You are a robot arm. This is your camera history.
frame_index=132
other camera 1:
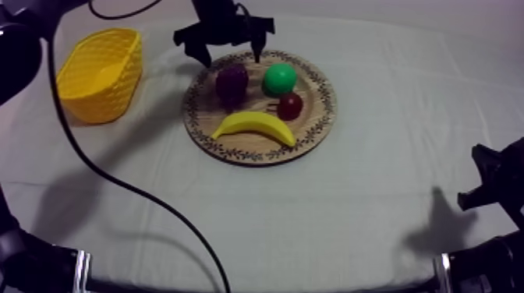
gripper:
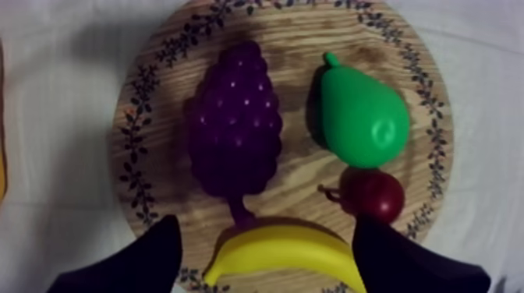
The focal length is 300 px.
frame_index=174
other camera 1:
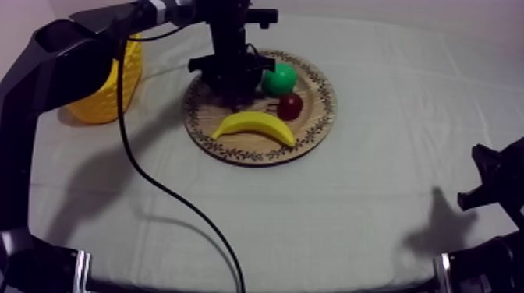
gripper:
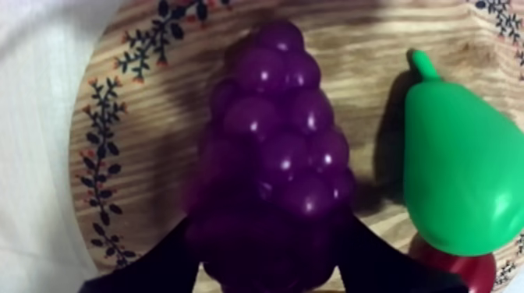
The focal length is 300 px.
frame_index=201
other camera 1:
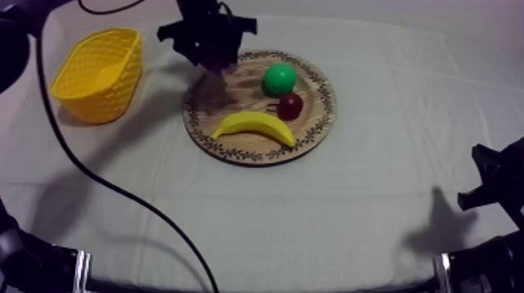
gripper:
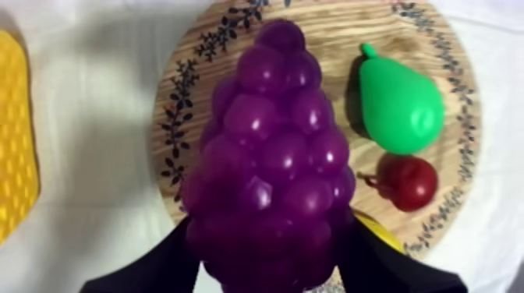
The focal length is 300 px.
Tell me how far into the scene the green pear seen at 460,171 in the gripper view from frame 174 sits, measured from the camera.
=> 0.100 m
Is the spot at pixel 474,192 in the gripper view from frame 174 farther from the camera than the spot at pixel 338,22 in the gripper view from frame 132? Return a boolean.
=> false
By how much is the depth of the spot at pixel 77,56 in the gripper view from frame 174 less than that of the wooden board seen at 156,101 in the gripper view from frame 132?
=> 0.100 m
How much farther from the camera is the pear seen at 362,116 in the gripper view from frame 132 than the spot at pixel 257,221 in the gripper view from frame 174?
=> 0.108 m
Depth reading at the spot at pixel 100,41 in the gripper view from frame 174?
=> 0.126 m
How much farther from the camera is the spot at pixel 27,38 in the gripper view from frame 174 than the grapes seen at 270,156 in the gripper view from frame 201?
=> 0.042 m
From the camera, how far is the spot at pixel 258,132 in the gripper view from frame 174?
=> 0.102 m
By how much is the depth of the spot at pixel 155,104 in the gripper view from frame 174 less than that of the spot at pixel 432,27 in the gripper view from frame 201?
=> 0.103 m
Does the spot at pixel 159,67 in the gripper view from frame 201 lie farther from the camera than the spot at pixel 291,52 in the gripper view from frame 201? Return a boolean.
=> true
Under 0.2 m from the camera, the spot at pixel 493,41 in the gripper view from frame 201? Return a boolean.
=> false
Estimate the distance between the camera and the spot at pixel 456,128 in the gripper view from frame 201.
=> 0.265 m
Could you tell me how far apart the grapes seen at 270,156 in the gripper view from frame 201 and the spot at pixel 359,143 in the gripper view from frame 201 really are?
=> 0.195 m
